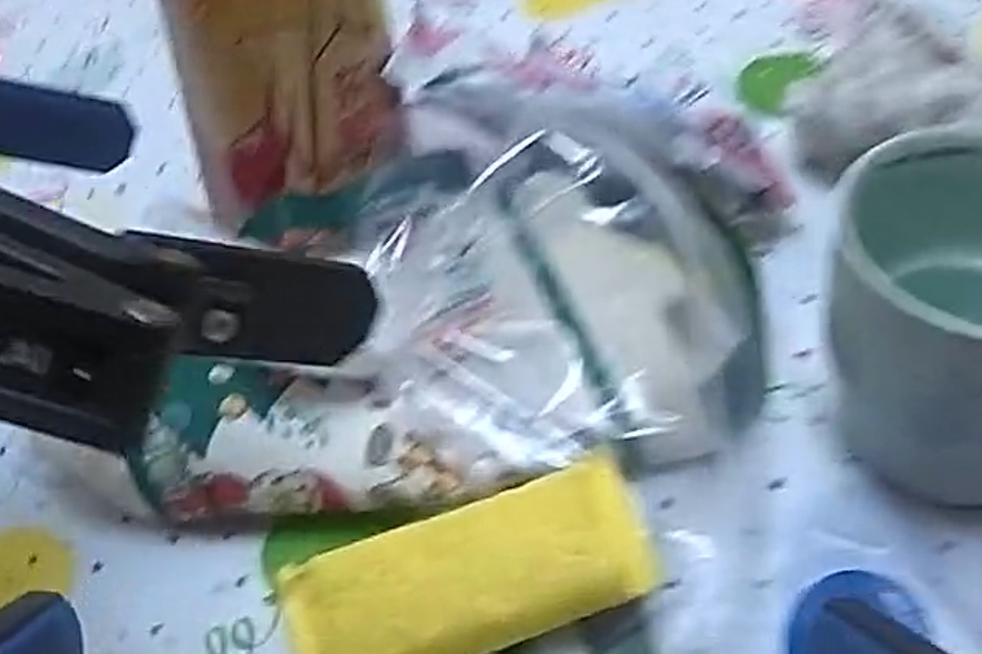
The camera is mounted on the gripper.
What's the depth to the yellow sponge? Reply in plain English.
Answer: Roughly 26.7 centimetres.
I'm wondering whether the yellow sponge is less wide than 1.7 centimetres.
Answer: No
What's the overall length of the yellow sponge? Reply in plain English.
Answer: Maybe 8.9 centimetres.
